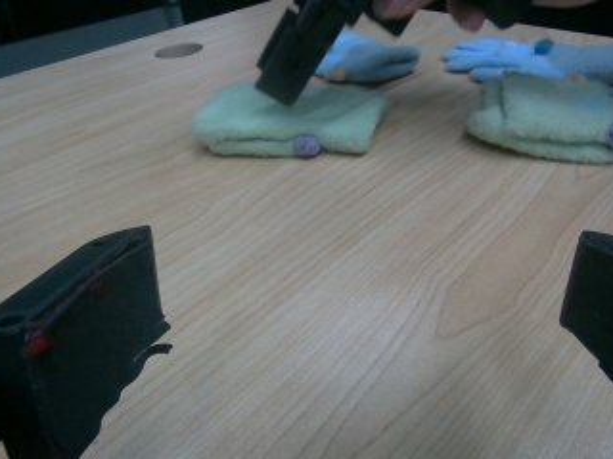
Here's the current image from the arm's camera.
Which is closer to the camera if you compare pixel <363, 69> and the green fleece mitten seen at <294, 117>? the green fleece mitten seen at <294, 117>
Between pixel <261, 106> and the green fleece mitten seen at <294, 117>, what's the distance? 2.5 cm
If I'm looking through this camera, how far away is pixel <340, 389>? 13.5 cm
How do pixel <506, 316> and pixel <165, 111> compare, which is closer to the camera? pixel <506, 316>
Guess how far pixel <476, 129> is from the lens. 23.4 cm
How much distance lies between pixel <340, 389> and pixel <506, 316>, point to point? 6.8 cm
